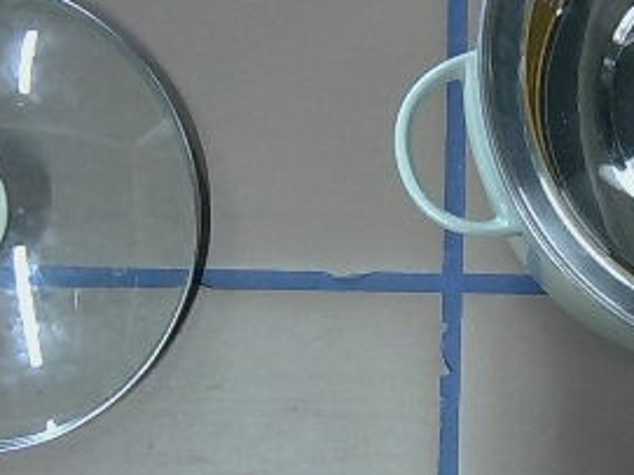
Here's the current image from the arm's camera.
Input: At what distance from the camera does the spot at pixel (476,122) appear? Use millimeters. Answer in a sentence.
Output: The camera's distance to the spot at pixel (476,122) comes out to 418 mm.
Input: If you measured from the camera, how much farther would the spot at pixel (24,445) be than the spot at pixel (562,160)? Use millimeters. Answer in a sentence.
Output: Seen from the camera, the spot at pixel (24,445) lies further off than the spot at pixel (562,160) by about 99 mm.
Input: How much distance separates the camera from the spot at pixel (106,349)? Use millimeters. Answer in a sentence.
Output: The scene depth at the spot at pixel (106,349) is 572 mm.
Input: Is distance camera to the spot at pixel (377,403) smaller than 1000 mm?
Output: Yes.
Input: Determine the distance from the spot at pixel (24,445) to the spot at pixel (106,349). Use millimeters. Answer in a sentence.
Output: A string stretched from the spot at pixel (24,445) to the spot at pixel (106,349) would measure 63 mm.
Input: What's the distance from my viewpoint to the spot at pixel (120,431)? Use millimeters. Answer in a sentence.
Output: The camera sees the spot at pixel (120,431) at a depth of 571 mm.
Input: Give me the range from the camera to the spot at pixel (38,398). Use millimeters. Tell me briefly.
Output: The spot at pixel (38,398) sits 577 mm from the camera.
